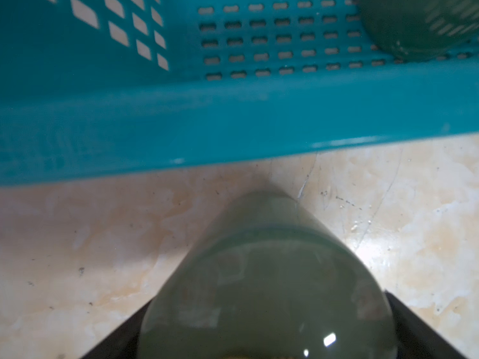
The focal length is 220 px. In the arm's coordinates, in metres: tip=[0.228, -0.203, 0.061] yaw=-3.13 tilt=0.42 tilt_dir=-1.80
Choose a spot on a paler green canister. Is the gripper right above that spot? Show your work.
Paler green canister: at (415, 23)
Spot straight below the gripper: (263, 255)
Gap right in the picture ≈ 0.079 m
Gap up in the picture ≈ 0.127 m
Picture right, in the arm's axes = (cos(yaw), sin(yaw)) = (cos(-3.13), sin(-3.13)) = (-1.000, -0.012)
Picture up, in the arm's axes = (-sin(yaw), cos(yaw)) = (0.012, -1.000)
Move = gap right * picture right + gap up * picture up = 0.079 * (-1.000, -0.012) + 0.127 * (0.012, -1.000) = (-0.077, -0.128) m
Target = tip + move = (0.228, -0.203) + (-0.077, -0.128) = (0.151, -0.331) m
Length of the move = sqrt((-0.077)^2 + (-0.128)^2) = 0.149 m
Lined up (within 0.02 m)? 0.149 >= 0.02, so no
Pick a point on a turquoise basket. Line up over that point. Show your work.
Turquoise basket: at (199, 54)
Spot straight below the gripper: (263, 255)
Gap right in the picture ≈ -0.039 m
Gap up in the picture ≈ 0.122 m
Picture right, in the arm's axes = (cos(yaw), sin(yaw)) = (cos(-3.13), sin(-3.13)) = (-1.000, -0.012)
Picture up, in the arm's axes = (-sin(yaw), cos(yaw)) = (0.012, -1.000)
Move = gap right * picture right + gap up * picture up = -0.039 * (-1.000, -0.012) + 0.122 * (0.012, -1.000) = (0.040, -0.122) m
Target = tip + move = (0.228, -0.203) + (0.040, -0.122) = (0.268, -0.325) m
Length of the move = sqrt(0.040^2 + (-0.122)^2) = 0.128 m
Already lined up (within 0.02 m)? 0.128 >= 0.02, so no
